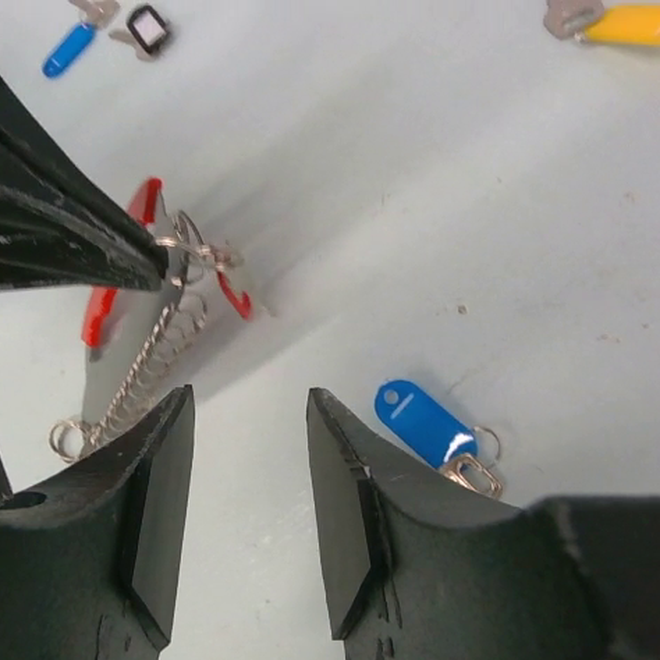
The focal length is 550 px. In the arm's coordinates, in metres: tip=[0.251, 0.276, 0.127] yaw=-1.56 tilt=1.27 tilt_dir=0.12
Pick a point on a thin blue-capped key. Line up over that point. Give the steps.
Thin blue-capped key: at (407, 410)
Going straight down, the gripper lands at: (331, 455)
Offset right in the image ≈ 0.036 m
Offset up in the image ≈ 0.017 m
Image right, in the arm's axes = (cos(yaw), sin(yaw)) = (cos(-1.56), sin(-1.56)) = (0.011, -1.000)
Image up, in the arm's axes = (-sin(yaw), cos(yaw)) = (1.000, 0.011)
Move = offset right · image right + offset up · image up = 0.036 · (0.011, -1.000) + 0.017 · (1.000, 0.011) = (0.017, -0.036) m
Goal = tip + move = (0.251, 0.276) + (0.017, -0.036) = (0.268, 0.240) m
Distance to move = √(0.017² + (-0.036)²) = 0.040 m
Lined up before moving (within 0.02 m)? 0.040 ≥ 0.02, so no
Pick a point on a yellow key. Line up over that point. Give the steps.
Yellow key: at (627, 24)
Going straight down, the gripper lands at: (331, 455)
Offset right in the image ≈ 0.153 m
Offset up in the image ≈ 0.184 m
Image right, in the arm's axes = (cos(yaw), sin(yaw)) = (cos(-1.56), sin(-1.56)) = (0.011, -1.000)
Image up, in the arm's axes = (-sin(yaw), cos(yaw)) = (1.000, 0.011)
Move = offset right · image right + offset up · image up = 0.153 · (0.011, -1.000) + 0.184 · (1.000, 0.011) = (0.186, -0.151) m
Goal = tip + move = (0.251, 0.276) + (0.186, -0.151) = (0.437, 0.125) m
Distance to move = √(0.186² + (-0.151)²) = 0.240 m
Lined up before moving (within 0.02 m)? 0.240 ≥ 0.02, so no
